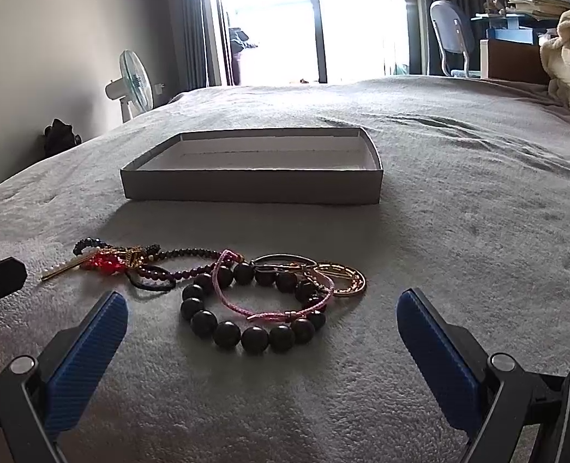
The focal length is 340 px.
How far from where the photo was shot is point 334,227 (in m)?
0.302

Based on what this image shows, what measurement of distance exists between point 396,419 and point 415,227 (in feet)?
0.632

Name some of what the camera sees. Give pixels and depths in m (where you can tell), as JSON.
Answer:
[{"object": "standing fan", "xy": [132, 84], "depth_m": 1.711}, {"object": "gold bangle", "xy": [345, 274]}, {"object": "pink cord bracelet", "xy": [263, 305]}]

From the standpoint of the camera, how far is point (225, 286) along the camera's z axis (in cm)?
22.3

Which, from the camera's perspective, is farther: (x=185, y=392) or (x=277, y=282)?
(x=277, y=282)

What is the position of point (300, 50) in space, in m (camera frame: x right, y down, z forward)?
(0.164, -1.646, 2.766)

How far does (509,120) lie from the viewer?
664 millimetres

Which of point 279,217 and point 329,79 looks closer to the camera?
point 279,217

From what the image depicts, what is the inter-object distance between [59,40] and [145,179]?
1786 mm

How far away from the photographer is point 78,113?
1.611m

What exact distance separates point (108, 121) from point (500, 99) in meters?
2.119

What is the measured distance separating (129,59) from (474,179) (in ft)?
6.398

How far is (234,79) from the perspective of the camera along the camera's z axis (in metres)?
2.884

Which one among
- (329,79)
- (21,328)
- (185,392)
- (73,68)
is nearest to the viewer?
(185,392)

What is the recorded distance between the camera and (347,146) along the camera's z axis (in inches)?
19.51

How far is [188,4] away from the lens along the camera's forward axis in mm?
2200

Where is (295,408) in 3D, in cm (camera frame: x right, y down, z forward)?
(0.6, 8.4, 14.4)

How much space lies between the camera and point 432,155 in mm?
454
